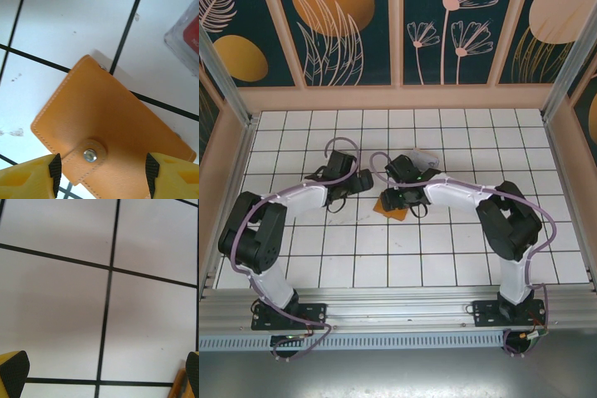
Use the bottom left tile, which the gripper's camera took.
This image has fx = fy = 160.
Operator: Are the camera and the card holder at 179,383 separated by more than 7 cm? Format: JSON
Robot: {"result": true}
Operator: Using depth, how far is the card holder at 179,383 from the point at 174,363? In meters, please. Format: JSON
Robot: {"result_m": 0.018}
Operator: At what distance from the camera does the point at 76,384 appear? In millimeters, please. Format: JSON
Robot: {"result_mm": 132}
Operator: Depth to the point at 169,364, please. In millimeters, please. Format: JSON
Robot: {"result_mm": 153}
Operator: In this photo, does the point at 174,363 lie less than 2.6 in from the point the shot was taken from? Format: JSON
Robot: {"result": false}
